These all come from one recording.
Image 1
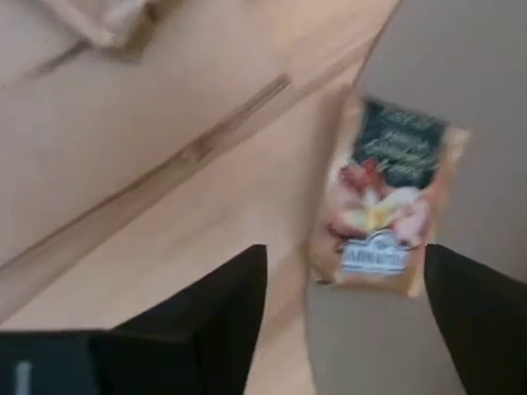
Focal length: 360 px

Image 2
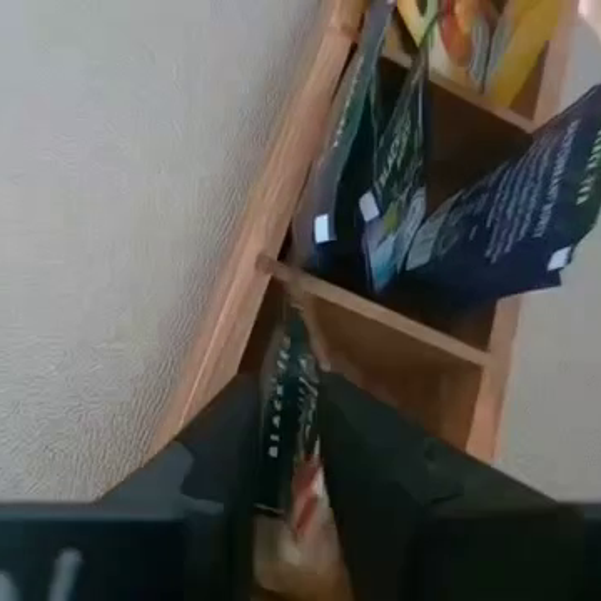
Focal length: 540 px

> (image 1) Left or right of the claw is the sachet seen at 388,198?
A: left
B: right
B
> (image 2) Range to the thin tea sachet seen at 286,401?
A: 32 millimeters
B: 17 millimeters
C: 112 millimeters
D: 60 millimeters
C
